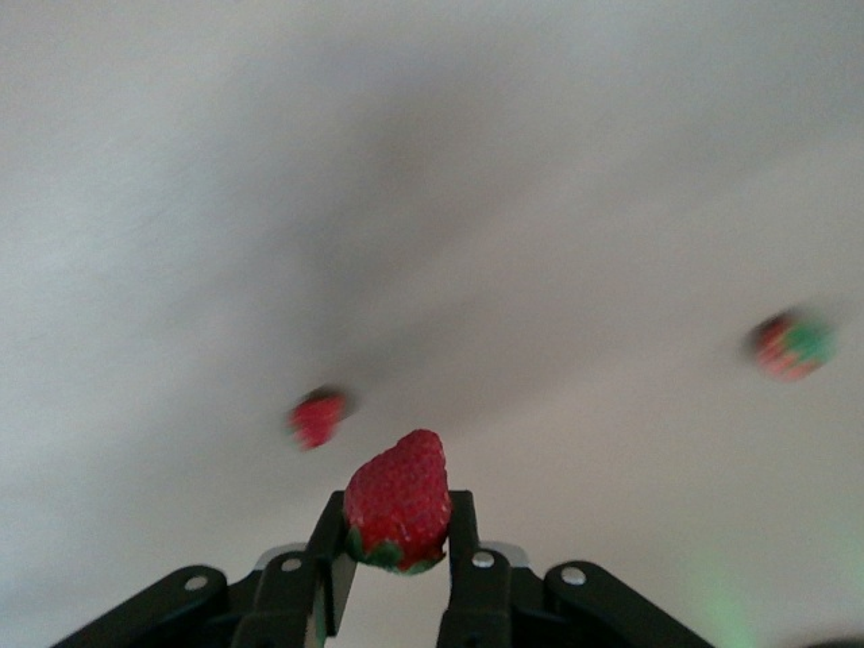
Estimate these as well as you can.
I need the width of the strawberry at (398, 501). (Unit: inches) About 1.2 in.
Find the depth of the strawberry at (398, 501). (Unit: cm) Close to 13.4 cm.
